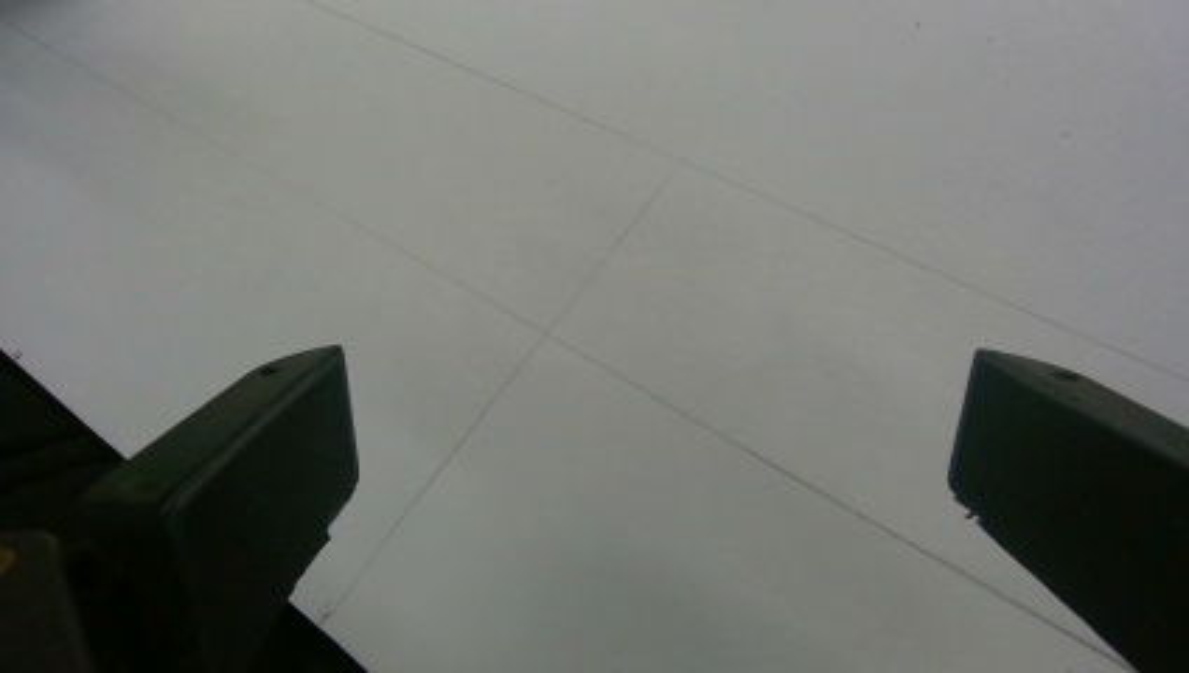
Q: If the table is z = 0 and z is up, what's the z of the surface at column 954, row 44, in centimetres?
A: 0.0
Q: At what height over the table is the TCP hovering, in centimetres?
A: 8.0
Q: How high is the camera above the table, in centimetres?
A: 18.3
